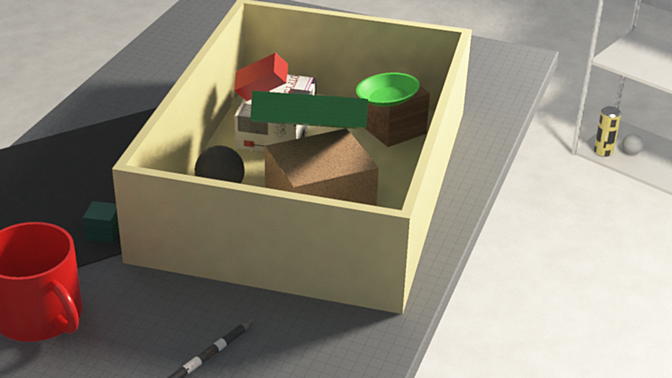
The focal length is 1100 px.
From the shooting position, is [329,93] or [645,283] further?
[645,283]

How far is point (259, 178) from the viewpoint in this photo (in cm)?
128.3

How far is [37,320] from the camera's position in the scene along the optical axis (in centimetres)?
104.4

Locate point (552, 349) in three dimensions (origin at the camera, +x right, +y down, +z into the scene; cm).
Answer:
(47.1, 34.8, 239.0)

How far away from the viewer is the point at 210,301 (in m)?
1.110

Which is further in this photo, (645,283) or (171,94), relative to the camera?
(645,283)

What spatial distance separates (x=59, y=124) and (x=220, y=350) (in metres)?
0.462

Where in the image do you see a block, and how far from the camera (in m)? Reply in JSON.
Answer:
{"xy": [101, 222], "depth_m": 1.166}

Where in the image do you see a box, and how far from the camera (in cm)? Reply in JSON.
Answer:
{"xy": [323, 168], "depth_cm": 119.7}

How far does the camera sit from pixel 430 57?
54.08 inches

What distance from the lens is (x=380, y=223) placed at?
1.044 metres

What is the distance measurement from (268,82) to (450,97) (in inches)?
8.78

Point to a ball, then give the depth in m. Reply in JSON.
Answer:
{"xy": [220, 164], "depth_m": 1.218}

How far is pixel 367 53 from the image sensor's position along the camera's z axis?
1.393 meters

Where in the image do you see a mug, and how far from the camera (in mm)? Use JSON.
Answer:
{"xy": [40, 294], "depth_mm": 1028}

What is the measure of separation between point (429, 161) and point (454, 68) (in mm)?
192

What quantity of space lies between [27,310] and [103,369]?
0.297 feet

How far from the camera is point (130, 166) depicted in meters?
1.091

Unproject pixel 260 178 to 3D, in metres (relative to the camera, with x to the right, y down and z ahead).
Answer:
(-0.088, -0.012, 1.283)

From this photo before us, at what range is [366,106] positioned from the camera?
113.2 centimetres

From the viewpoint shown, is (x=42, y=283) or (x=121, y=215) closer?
(x=42, y=283)
